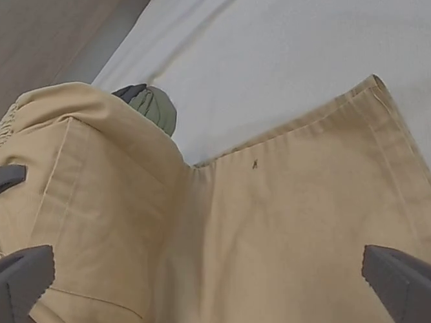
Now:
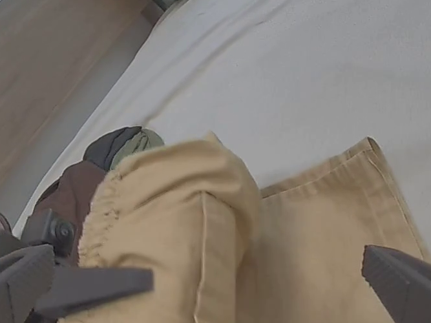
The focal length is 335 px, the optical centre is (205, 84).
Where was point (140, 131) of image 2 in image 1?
[145, 89]
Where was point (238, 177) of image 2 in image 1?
moved
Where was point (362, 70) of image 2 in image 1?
[365, 17]
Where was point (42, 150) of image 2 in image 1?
hidden
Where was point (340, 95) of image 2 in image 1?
[343, 41]
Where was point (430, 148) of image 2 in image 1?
out of view
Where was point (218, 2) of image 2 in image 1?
out of view
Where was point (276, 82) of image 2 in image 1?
[279, 33]
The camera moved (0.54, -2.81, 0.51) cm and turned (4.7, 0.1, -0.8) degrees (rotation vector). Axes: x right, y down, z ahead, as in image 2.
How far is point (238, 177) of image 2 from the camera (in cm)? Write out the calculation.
Same point in image 1: it moved, so can't triangulate
Depth ≈ 19.4 cm
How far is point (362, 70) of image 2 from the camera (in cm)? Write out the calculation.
Same point in image 1: (365, 17)
Lens distortion: too large to triangulate
Depth ≈ 35.4 cm
